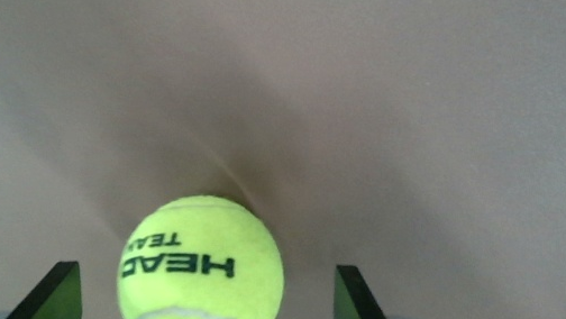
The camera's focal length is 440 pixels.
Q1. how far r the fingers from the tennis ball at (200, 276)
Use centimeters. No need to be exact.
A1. That's about 2 cm.

